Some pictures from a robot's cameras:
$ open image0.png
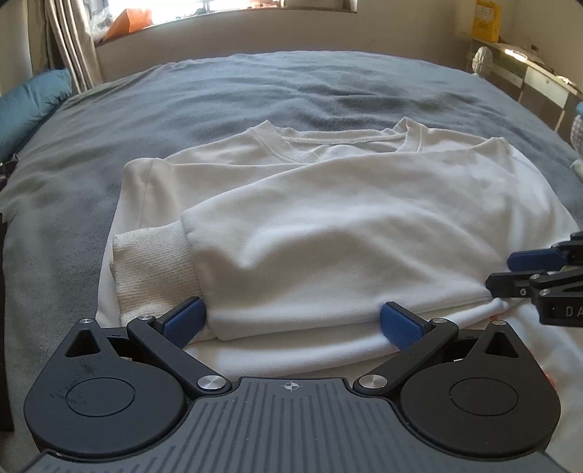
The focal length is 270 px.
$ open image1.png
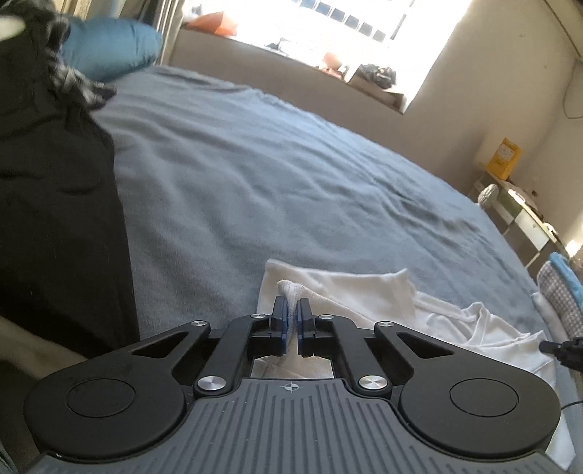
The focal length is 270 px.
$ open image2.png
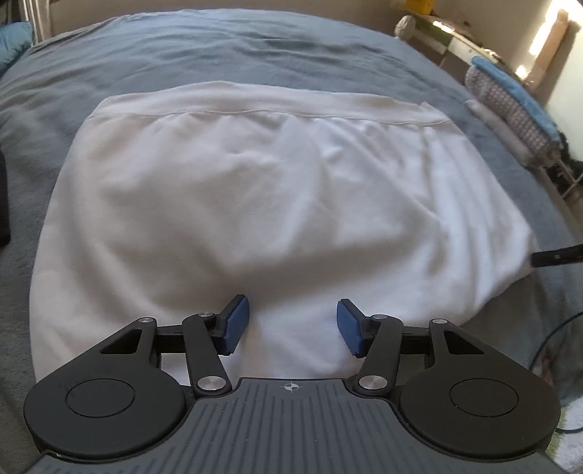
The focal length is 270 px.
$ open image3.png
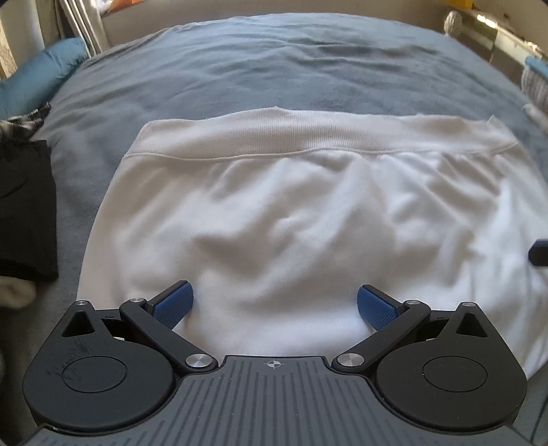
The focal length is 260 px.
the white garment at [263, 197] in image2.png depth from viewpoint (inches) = 7.4
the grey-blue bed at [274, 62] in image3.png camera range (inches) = 14.0
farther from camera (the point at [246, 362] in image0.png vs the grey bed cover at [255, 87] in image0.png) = grey bed cover at [255, 87] in image0.png
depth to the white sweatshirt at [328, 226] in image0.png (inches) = 6.9
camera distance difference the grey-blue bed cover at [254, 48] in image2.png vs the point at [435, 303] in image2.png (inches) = 9.0
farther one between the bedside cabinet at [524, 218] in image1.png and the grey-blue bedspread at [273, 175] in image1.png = bedside cabinet
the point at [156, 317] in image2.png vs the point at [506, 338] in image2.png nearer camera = point at [156, 317] in image2.png
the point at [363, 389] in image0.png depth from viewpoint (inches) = 2.3
